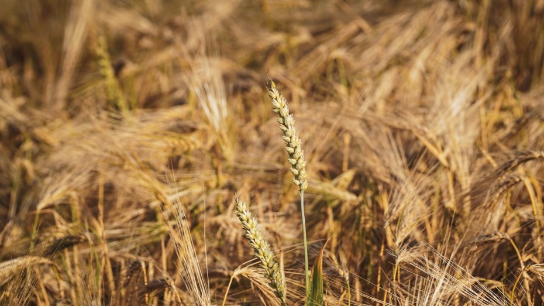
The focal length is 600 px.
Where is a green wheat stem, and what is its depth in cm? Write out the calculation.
Pixel: (304, 237)
Edge pixels: (302, 191), (306, 291)
Span in the image = sqrt((306 - 302)^2 + (291 - 191)^2) = 100 px
Real span ≈ 8.2 cm
Distance from the camera = focal length * real span / span in the image = 600 * 8.2 / 100 = 49.2 cm
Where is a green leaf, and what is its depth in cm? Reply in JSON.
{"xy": [314, 300], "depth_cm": 50.3}
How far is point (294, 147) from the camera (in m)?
0.475
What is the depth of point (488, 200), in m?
0.648
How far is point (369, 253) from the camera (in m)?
0.682
